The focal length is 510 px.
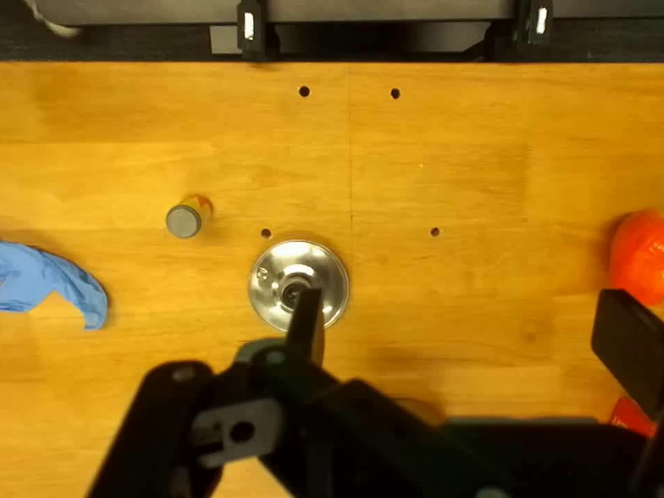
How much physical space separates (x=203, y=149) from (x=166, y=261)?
11.2cm

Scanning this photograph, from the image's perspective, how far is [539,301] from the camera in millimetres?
491

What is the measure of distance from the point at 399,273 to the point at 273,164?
156 mm

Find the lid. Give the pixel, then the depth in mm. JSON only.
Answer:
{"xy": [280, 267], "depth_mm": 474}

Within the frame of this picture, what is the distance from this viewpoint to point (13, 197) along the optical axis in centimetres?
47.8

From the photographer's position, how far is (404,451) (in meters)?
0.08

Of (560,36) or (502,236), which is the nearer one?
(502,236)

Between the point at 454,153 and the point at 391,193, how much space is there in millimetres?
67

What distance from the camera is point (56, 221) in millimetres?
483

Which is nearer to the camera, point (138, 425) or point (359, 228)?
point (138, 425)

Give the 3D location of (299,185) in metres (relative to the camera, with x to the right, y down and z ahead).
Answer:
(-0.029, -0.058, 0.467)

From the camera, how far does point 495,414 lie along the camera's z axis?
20.66 inches

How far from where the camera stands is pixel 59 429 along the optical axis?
0.54 m

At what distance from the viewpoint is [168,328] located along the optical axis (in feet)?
1.66

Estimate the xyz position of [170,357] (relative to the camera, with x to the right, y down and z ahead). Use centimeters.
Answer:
(-15.8, 10.7, 51.4)

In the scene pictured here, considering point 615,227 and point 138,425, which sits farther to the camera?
point 615,227

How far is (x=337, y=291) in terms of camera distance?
476 mm

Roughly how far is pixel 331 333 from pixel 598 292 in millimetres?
268
